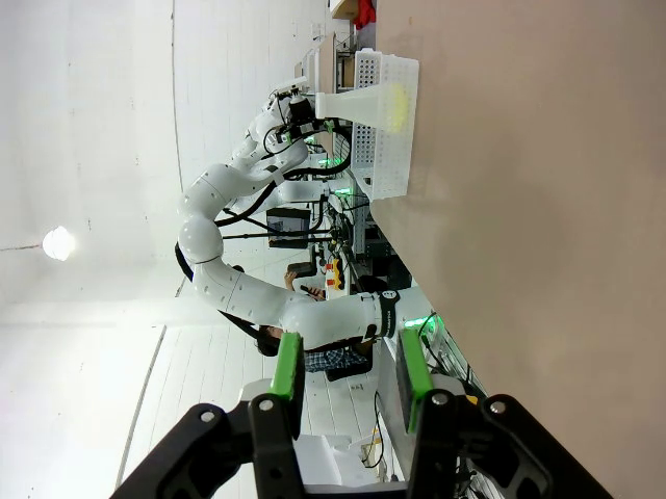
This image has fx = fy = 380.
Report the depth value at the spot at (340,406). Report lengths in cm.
Close to 279.0 cm.
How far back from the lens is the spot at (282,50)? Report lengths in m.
The camera is 3.723 m from the spot at (282,50).
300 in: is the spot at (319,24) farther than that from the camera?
no
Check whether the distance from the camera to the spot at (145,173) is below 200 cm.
no
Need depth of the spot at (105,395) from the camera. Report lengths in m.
Somewhere near 2.686 m.
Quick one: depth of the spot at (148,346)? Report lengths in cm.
328.6 cm or so.
